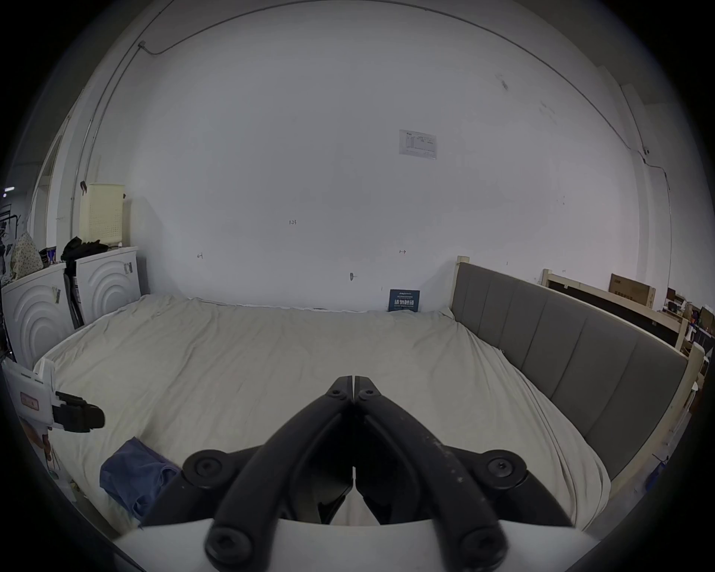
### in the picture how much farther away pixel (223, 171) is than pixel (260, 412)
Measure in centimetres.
57.5

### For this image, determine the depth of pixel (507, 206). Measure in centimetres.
108.1

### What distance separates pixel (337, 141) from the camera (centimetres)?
97.7

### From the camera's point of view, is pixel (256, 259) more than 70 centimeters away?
yes

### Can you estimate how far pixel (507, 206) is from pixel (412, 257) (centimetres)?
75.1

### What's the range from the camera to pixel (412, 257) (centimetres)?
114.7

